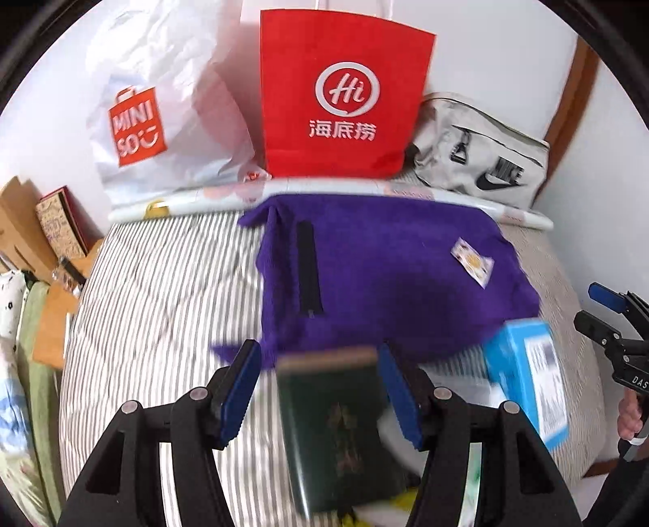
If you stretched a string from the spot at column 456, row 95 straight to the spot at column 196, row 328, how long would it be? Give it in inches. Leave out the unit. 19.7
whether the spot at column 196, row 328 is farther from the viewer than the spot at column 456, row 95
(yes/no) no
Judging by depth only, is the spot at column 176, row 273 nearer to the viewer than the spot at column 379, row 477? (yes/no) no
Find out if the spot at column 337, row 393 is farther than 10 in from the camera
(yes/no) no
